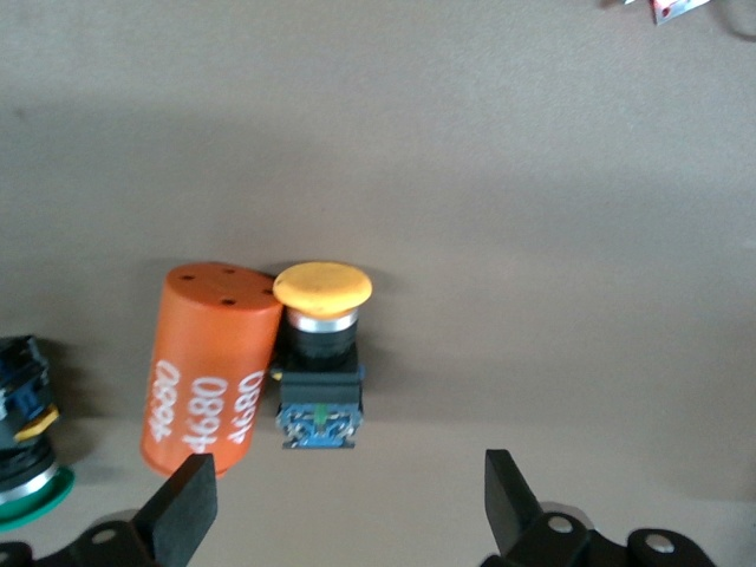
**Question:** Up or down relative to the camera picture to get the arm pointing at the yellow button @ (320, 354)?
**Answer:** up

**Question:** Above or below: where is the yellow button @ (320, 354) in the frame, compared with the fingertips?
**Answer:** above

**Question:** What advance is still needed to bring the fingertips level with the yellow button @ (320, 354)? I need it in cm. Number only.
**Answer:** 2.6

